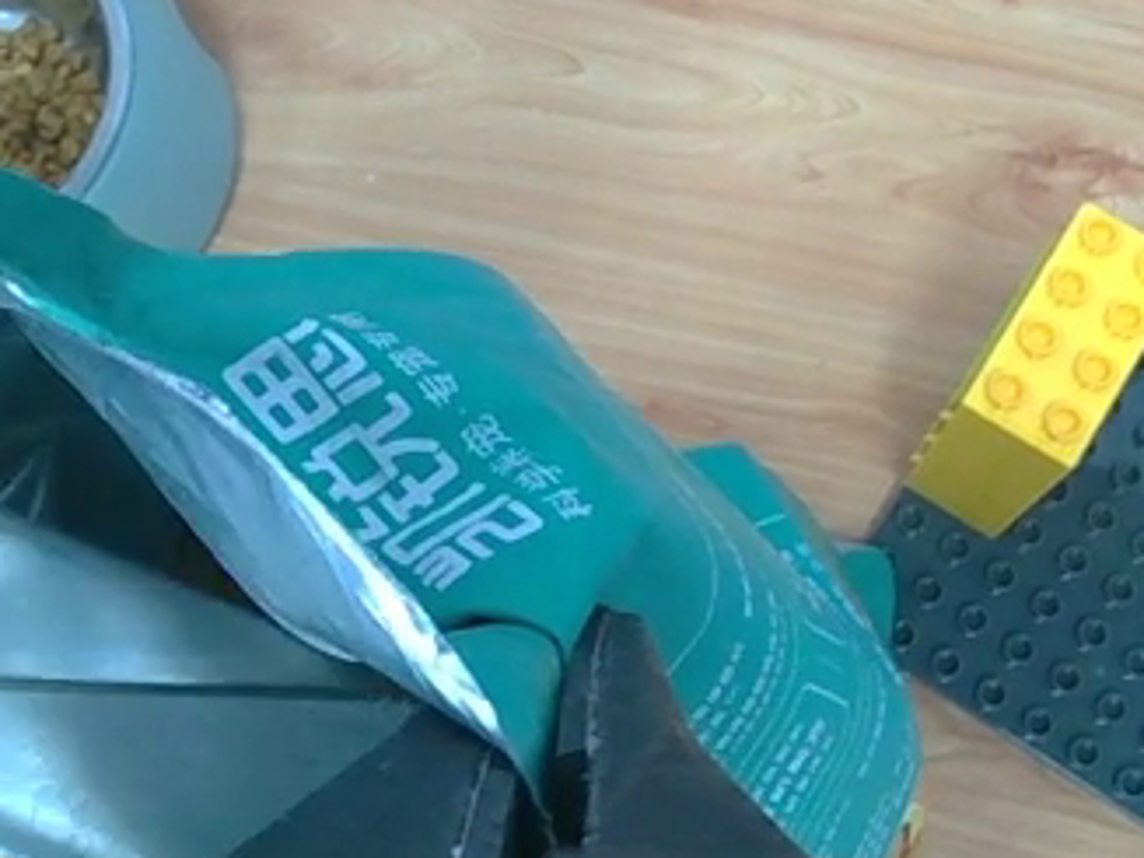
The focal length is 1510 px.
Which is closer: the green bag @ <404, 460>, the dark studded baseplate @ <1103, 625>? The green bag
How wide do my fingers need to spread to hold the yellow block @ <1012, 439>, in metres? Around 0.033 m
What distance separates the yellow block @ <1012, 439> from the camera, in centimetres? Around 37.6 cm
